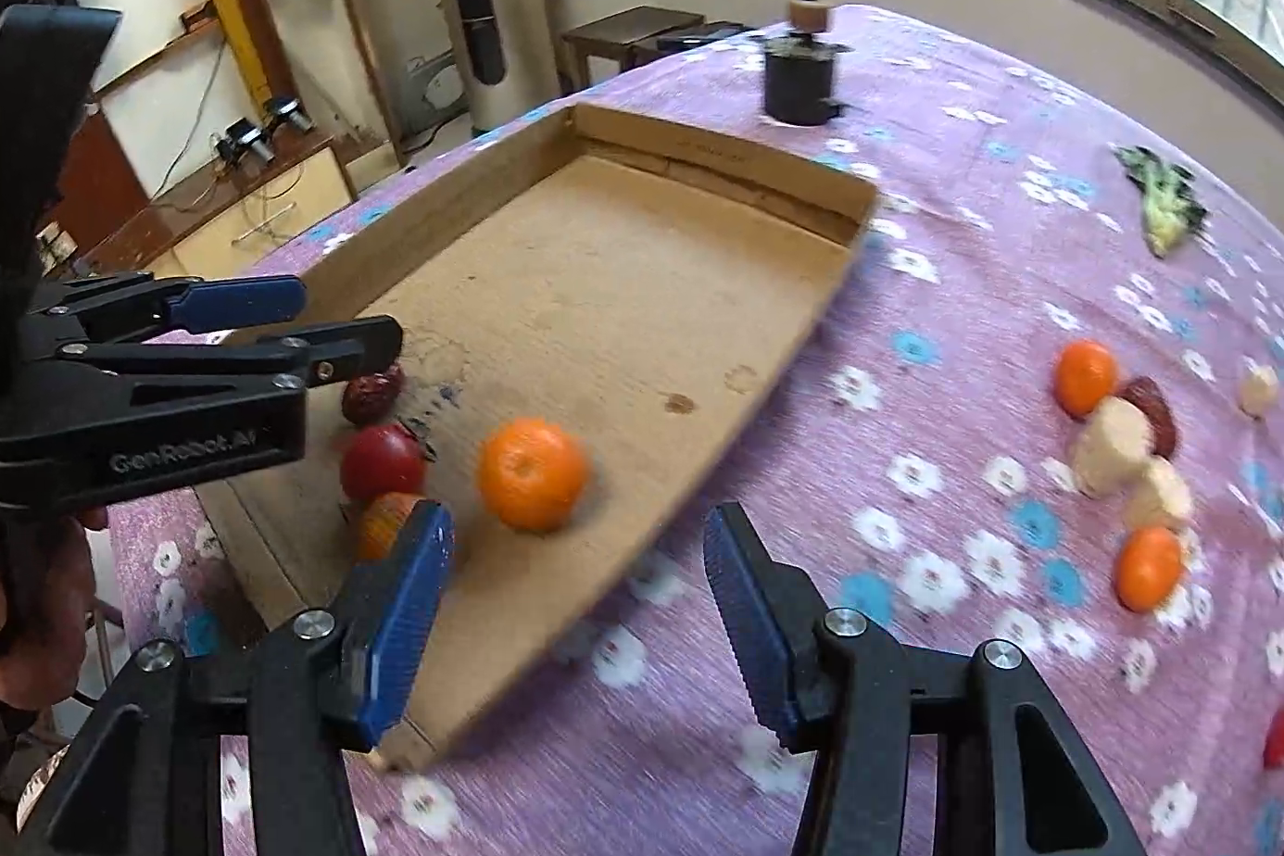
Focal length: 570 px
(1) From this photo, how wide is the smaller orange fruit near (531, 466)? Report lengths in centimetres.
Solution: 3.5
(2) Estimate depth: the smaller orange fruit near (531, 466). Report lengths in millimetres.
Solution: 178
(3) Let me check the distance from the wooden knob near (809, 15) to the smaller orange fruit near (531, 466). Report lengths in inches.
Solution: 14.0
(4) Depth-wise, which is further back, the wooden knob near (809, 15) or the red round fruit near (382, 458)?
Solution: wooden knob
